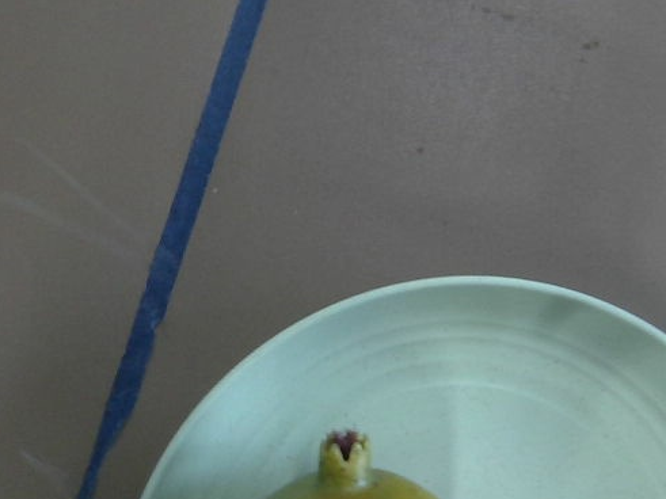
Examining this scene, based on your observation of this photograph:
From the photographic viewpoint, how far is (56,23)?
9.32 inches

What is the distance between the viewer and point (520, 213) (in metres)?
0.230

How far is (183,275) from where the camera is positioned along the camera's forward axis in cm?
23.3

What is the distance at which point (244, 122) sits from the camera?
0.768 ft

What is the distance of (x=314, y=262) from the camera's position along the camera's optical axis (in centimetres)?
23.2

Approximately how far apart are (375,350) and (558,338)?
0.211ft

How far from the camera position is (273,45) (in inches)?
9.22

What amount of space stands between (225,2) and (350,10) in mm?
46

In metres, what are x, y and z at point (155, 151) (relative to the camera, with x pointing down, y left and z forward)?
(-0.036, 0.065, 0.235)

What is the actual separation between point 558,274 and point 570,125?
56 millimetres

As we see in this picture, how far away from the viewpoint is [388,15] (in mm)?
233

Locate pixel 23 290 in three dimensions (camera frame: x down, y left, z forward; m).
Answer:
(0.015, 0.113, 0.235)

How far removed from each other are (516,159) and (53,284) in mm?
177

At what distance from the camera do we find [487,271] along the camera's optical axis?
0.230 m

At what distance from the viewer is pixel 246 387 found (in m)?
0.207

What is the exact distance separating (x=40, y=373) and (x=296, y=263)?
4.00 inches

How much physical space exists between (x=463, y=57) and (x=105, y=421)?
188 mm

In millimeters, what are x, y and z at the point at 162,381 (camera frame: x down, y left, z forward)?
(48, 62, 233)
